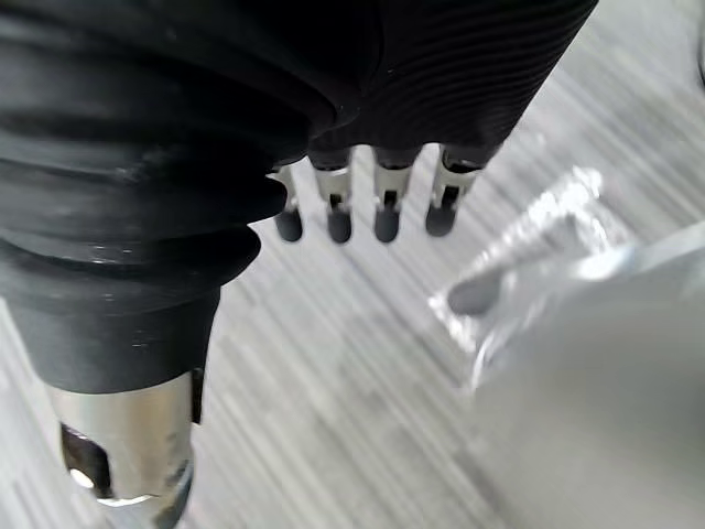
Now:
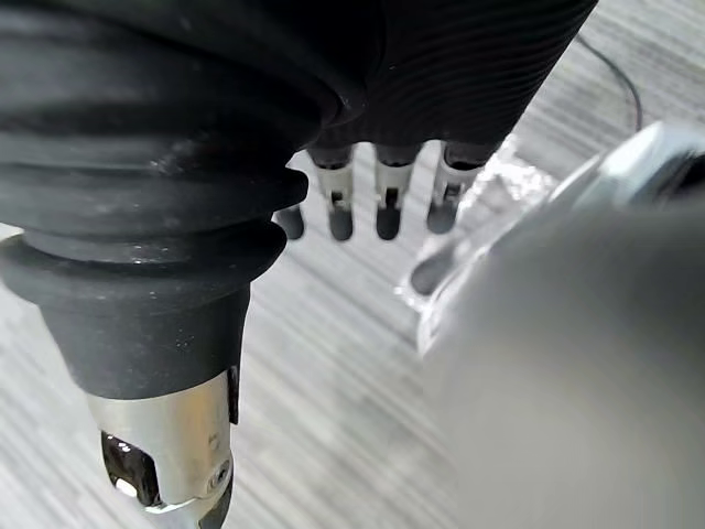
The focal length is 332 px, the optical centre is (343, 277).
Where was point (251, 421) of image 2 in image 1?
[265, 383]
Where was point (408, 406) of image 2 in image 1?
[413, 410]
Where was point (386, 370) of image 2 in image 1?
[400, 372]
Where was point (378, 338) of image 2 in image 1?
[400, 341]
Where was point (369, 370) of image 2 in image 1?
[384, 368]
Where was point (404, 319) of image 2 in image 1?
[430, 329]
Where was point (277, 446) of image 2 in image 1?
[283, 413]
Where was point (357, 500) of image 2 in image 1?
[345, 480]
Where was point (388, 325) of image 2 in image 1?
[412, 331]
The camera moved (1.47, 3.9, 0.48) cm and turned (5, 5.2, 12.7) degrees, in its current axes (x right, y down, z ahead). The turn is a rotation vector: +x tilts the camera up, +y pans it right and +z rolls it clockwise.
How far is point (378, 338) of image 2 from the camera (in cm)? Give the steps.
Match in image 1: (400, 341)
Lens distortion: small
With the camera's turn undone = (400, 341) rotated by (-5, -5.2, -12.7) degrees = (386, 359)
Shift in y = 359 − 338 = 21 px
Pixels from centre = 359 − 277 = 82 px
Depth = (focal length × move down − pixels from centre × move ahead) / shift = (332 × 3.9 − 82 × 0.48) / 21 = (1294.8 − 39.36) / 21 = 1255.44 / 21 = 59.8 cm
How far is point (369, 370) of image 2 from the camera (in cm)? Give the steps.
Match in image 1: (384, 368)
Lens distortion: small
With the camera's turn undone = (384, 368) rotated by (-5, -5.2, -12.7) degrees = (377, 390)
Shift in y = 390 − 370 = 20 px
Pixels from centre = 390 − 277 = 113 px
Depth = (focal length × move down − pixels from centre × move ahead) / shift = (332 × 3.9 − 113 × 0.48) / 20 = (1294.8 − 54.24) / 20 = 1240.56 / 20 = 62.0 cm
